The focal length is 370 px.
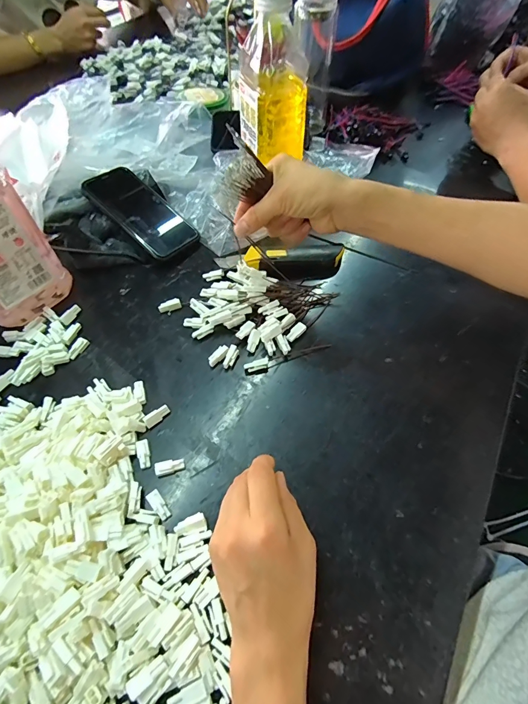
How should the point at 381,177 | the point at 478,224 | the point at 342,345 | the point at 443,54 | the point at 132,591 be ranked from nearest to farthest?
the point at 132,591 < the point at 478,224 < the point at 342,345 < the point at 381,177 < the point at 443,54

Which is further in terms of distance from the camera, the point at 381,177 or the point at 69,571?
the point at 381,177

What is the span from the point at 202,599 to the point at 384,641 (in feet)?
0.435

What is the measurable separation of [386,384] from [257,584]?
225 millimetres

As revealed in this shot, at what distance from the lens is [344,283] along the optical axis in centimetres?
45.4

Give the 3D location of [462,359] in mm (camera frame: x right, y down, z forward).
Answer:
(209, 8, 389)

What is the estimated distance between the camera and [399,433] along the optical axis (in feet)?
1.139

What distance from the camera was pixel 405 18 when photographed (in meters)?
0.602

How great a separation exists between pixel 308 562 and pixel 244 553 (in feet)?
0.167

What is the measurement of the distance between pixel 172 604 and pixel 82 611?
0.060m

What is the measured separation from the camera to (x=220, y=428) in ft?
1.155

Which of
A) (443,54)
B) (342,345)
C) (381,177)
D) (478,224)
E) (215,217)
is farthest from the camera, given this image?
(443,54)

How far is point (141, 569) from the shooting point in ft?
0.915

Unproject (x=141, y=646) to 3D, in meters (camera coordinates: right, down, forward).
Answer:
(-0.082, 0.197, 0.247)

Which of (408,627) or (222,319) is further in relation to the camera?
(222,319)

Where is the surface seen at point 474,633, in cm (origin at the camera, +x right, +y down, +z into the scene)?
(19.9, 26.5, 34.8)

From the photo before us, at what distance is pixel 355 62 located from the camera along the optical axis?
646 millimetres

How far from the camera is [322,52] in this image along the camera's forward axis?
2.099ft

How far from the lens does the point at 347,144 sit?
609 millimetres

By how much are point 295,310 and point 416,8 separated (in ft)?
1.882

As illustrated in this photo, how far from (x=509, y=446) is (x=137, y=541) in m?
1.149

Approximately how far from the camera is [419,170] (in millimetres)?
621

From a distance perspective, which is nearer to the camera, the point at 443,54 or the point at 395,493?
the point at 395,493
